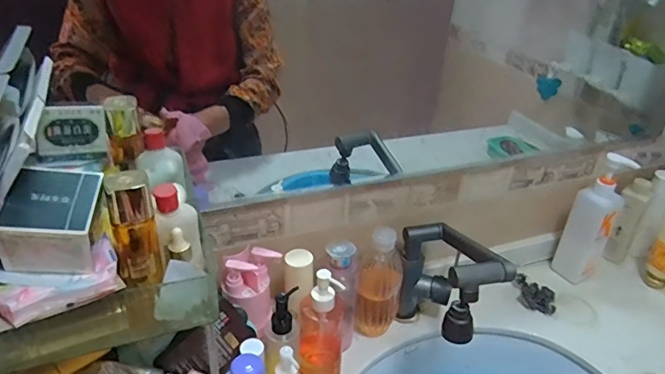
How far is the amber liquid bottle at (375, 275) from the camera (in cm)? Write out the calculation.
Edge pixels: (388, 227), (371, 337)
Real span ≈ 17.5 cm
Apparent span = sqrt((388 - 371)^2 + (337 - 227)^2) = 111 px
Focal length ≈ 480 px
Depth = focal length * real span / apparent span = 480 * 17.5 / 111 = 75.7 cm
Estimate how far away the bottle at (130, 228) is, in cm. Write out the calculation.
Edge pixels: (125, 170), (144, 285)
Real span ≈ 11.7 cm
Apparent span = sqrt((144 - 125)^2 + (285 - 170)^2) = 117 px
Depth = focal length * real span / apparent span = 480 * 11.7 / 117 = 48.0 cm
